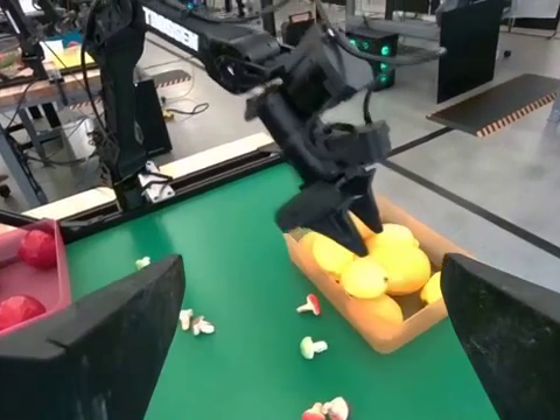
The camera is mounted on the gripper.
**If this photo were rotated 90 degrees clockwise, would the round red toy fruit at (x=19, y=308) be below or above the yellow fruit at (x=364, y=274)?**
above

**Suppose a caption reads 'the round red toy fruit at (x=19, y=308) appears on the right side of the yellow fruit at (x=364, y=274)'. Is the caption in error?**
yes

